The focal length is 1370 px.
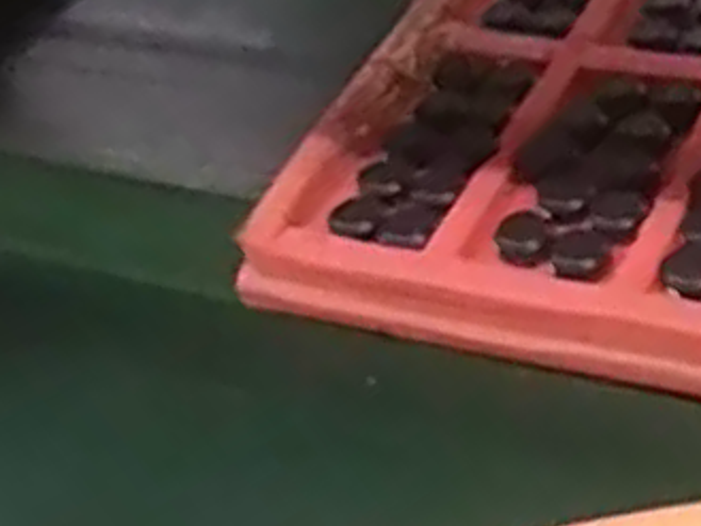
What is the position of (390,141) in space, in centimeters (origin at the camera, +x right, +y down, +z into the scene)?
(2.3, -6.6, 74.8)

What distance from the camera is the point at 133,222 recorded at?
0.870 m

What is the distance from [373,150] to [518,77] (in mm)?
93

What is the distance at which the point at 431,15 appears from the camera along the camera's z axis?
2.698 feet

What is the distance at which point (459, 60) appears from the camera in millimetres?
791

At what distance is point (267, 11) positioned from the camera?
0.967m

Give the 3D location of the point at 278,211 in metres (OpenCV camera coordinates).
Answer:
(-0.035, -0.026, 0.715)

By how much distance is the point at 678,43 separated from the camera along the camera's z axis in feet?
2.476

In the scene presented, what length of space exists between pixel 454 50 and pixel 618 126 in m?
0.125

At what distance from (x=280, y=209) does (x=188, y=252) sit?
0.141 metres

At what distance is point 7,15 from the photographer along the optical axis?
114.7cm

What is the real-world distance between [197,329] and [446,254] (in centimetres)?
15.2

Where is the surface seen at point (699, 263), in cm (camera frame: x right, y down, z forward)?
(16.2, 0.0, 62.0)

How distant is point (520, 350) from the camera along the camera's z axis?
64.1 cm

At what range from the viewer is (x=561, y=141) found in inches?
28.25

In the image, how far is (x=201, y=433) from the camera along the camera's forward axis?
0.714 metres
